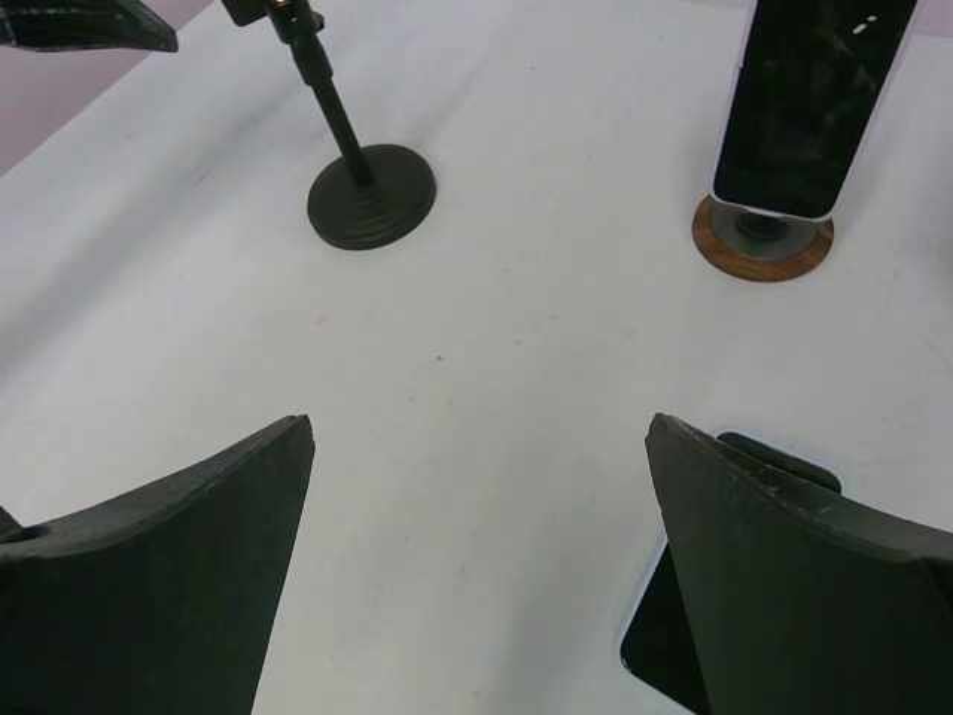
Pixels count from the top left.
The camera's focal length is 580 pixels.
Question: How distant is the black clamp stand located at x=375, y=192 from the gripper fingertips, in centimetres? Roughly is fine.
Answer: 38 centimetres.

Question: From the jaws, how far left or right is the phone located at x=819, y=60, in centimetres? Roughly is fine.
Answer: Right 17 centimetres.

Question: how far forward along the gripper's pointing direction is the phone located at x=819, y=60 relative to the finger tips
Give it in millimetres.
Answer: 224 millimetres.

